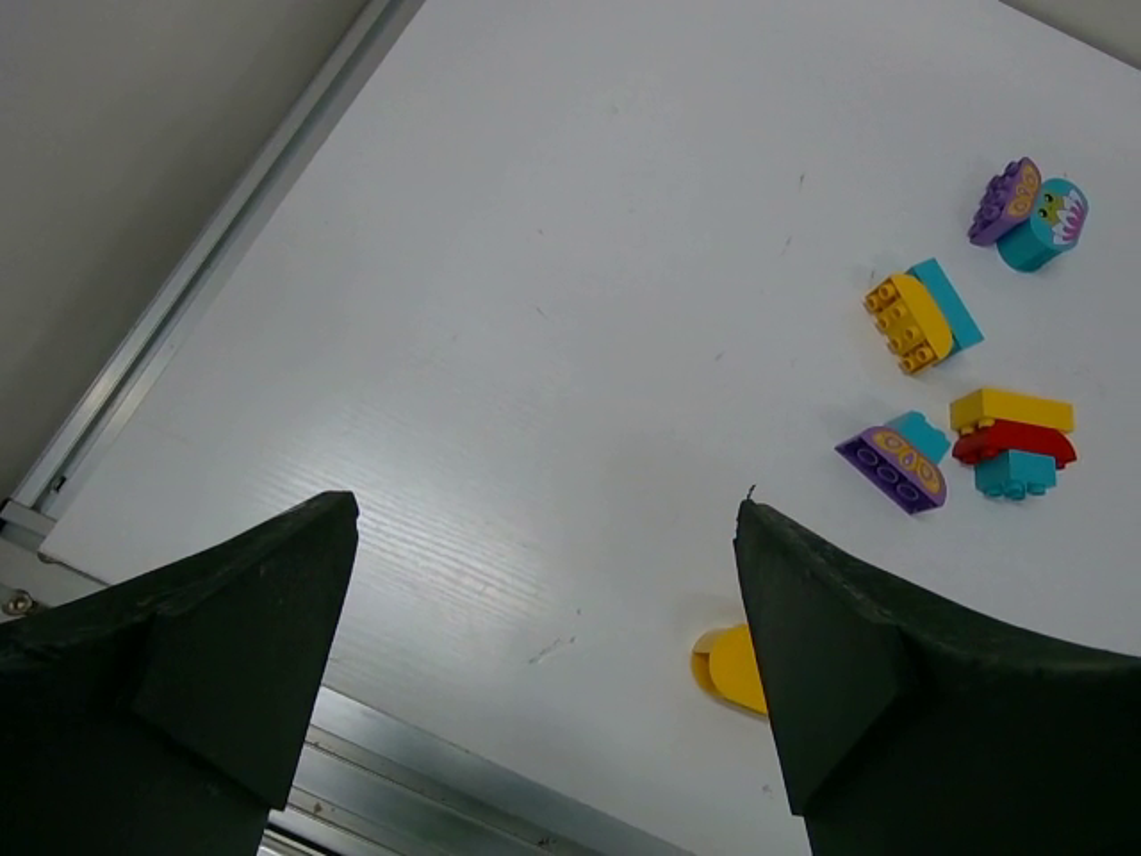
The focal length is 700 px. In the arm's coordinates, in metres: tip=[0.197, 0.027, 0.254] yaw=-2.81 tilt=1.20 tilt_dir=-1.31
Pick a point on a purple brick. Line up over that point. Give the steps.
Purple brick: pixel (888, 462)
Spot straight below the gripper: (482, 601)
Offset right in the image ≈ 0.234 m
Offset up in the image ≈ 0.081 m
Image right, in the arm's axes = (cos(yaw), sin(yaw)) = (cos(-2.81), sin(-2.81)) = (-0.946, -0.326)
Image up, in the arm's axes = (-sin(yaw), cos(yaw)) = (0.326, -0.946)
Move = offset right × image right + offset up × image up = 0.234 × (-0.946, -0.326) + 0.081 × (0.326, -0.946) = (-0.195, -0.153) m
New position = tip + move = (0.197, 0.027) + (-0.195, -0.153) = (0.002, -0.126) m
Length of the move = √((-0.195)² + (-0.153)²) = 0.248 m
Lined up to begin with (within 0.02 m)? 0.248 ≥ 0.02, so no
